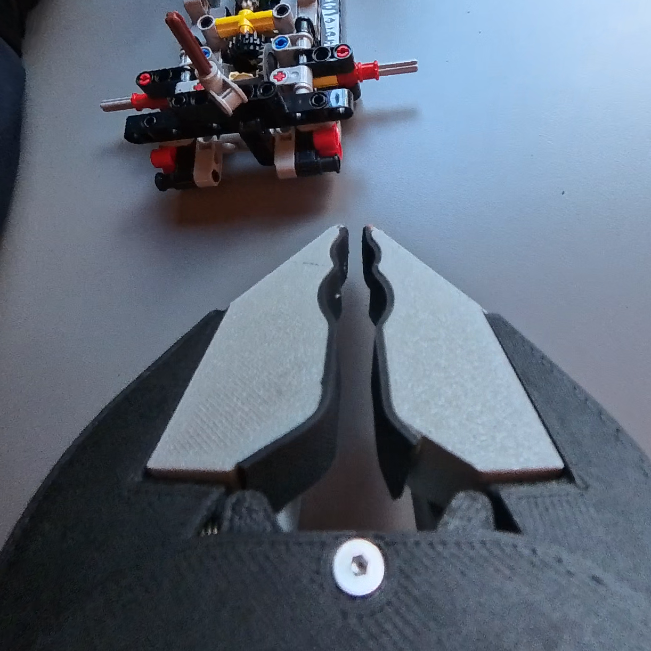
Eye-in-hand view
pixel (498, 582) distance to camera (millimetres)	51
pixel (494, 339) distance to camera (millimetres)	87
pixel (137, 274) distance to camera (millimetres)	180
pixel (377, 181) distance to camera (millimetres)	165
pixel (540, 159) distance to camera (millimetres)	152
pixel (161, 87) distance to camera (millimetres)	165
